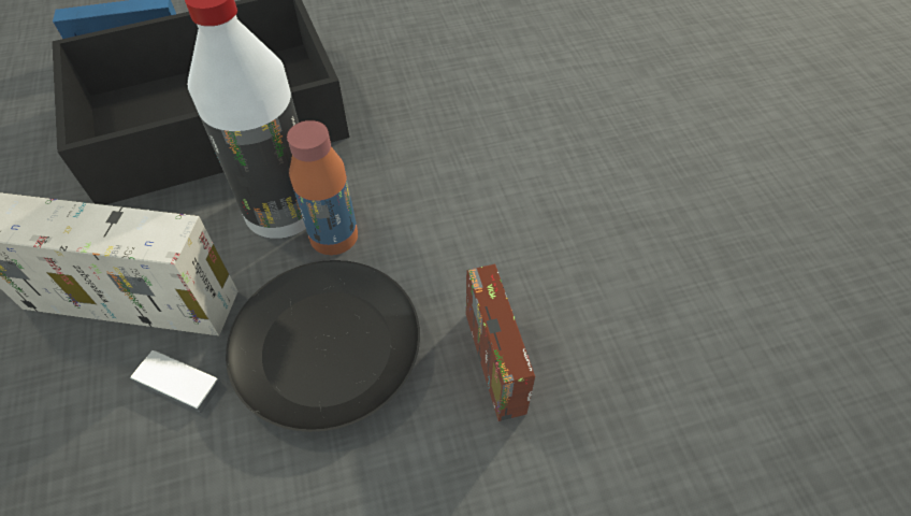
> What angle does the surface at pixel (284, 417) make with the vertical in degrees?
58
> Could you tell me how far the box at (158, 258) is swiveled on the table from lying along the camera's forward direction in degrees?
81
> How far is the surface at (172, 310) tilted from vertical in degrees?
0
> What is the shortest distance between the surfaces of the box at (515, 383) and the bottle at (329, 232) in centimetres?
12.2
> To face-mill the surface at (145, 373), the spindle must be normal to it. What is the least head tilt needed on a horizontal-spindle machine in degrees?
90
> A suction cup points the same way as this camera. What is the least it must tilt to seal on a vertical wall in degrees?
54
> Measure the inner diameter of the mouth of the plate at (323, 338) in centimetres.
14.4
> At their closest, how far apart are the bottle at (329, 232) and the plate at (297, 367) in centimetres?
1.8
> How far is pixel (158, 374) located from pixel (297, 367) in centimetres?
10.2
